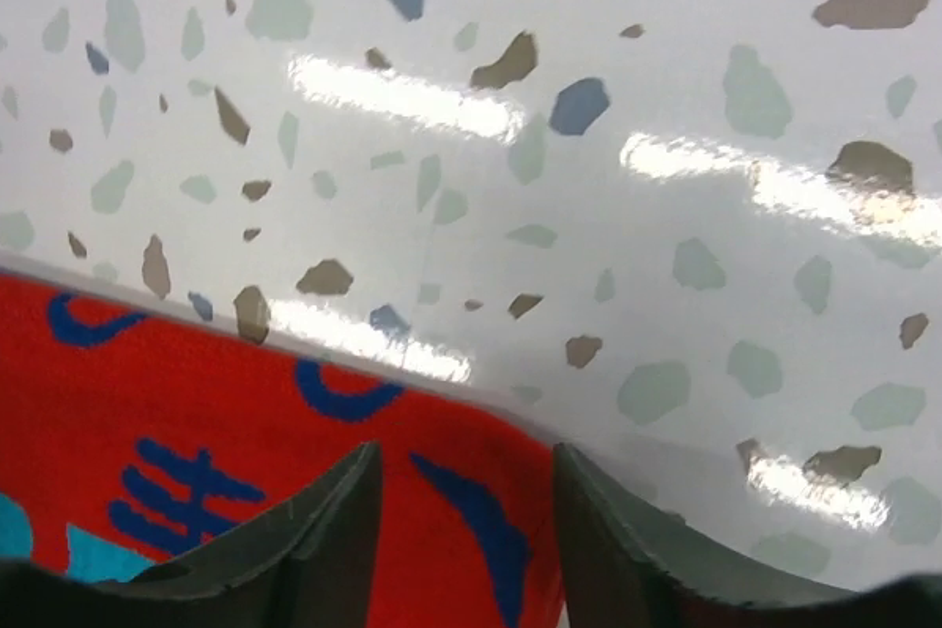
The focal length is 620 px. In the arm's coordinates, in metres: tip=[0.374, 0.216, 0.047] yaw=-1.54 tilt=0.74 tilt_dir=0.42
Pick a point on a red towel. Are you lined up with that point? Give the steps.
Red towel: pixel (92, 405)
Spot straight below the gripper: (496, 430)
Error right in the image ≈ -0.139 m
Error up in the image ≈ -0.001 m
Image right, in the arm's axes = (cos(yaw), sin(yaw)) = (cos(-1.54), sin(-1.54)) = (0.031, -1.000)
Image up, in the arm's axes = (-sin(yaw), cos(yaw)) = (1.000, 0.031)
Move = error right × image right + error up × image up = -0.139 × (0.031, -1.000) + (-0.001) × (1.000, 0.031) = (-0.005, 0.139) m
Goal = tip + move = (0.374, 0.216) + (-0.005, 0.139) = (0.369, 0.355) m
Length of the move = √((-0.005)² + 0.139²) = 0.139 m
Lined up (within 0.02 m)? 0.139 ≥ 0.02, so no
